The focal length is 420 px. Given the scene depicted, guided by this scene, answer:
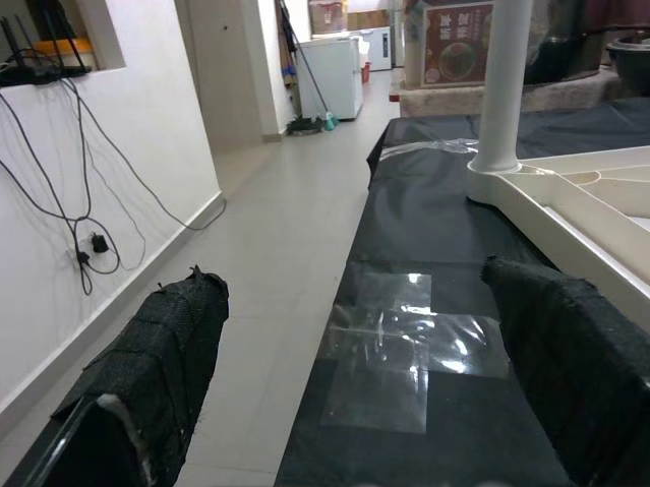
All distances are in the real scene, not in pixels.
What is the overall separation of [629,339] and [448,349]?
20.2cm

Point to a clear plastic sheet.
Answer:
(406, 337)

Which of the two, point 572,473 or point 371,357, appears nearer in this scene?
point 572,473

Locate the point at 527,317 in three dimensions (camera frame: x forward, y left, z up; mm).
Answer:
(85, -42, -15)

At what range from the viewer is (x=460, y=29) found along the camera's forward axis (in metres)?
1.046

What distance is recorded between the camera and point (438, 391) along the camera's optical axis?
0.755 feet

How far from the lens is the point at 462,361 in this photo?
0.813 feet

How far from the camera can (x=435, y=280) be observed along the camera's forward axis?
1.063 feet

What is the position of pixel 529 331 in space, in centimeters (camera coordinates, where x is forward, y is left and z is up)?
(8.4, -4.2, -1.8)

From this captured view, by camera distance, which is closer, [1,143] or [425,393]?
[425,393]

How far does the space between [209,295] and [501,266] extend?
6.8 centimetres

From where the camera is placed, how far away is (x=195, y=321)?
8.2cm

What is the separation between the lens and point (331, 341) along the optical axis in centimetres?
27.7

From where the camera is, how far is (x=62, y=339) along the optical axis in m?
1.315

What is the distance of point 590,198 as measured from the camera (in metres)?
0.351

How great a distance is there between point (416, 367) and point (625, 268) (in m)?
0.188

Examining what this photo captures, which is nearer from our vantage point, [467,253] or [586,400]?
[586,400]

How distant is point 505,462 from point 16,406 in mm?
1396
